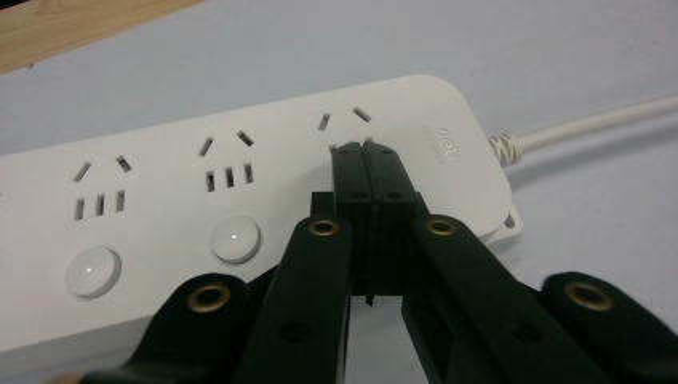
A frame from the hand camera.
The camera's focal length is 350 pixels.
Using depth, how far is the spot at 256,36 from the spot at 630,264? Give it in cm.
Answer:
20.6 centimeters
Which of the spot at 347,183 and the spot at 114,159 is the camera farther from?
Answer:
The spot at 114,159
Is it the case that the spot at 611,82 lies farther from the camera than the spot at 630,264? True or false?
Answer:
True
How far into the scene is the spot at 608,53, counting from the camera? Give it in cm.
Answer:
18.1 centimeters
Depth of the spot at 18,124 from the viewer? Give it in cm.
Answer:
17.1 centimeters
